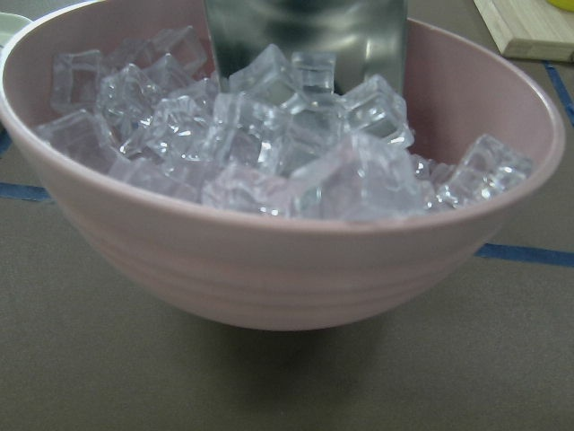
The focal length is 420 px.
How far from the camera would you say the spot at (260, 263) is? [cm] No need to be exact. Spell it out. Ten centimetres
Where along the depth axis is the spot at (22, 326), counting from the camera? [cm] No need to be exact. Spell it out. Nineteen centimetres
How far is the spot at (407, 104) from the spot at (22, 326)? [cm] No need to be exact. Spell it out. Twenty-two centimetres
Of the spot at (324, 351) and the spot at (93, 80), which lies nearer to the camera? The spot at (93, 80)
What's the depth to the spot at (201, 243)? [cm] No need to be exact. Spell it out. Ten centimetres
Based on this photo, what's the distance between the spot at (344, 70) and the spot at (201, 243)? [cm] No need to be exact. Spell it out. Fourteen centimetres
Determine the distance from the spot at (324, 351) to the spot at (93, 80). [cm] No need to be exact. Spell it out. Sixteen centimetres
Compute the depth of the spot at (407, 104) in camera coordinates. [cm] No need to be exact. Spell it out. Twenty-two centimetres
